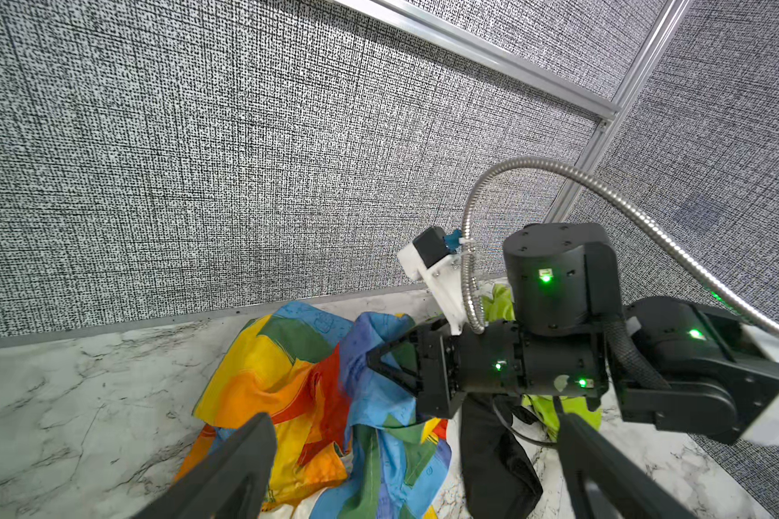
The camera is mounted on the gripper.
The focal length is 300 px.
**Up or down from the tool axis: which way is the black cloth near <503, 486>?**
down

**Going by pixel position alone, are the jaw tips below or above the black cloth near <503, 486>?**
above

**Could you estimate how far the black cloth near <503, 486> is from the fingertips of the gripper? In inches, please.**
16.7 inches

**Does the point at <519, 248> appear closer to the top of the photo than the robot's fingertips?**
yes

